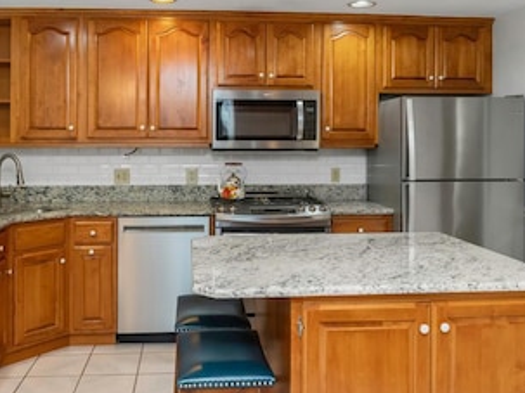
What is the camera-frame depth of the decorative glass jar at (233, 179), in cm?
504.3
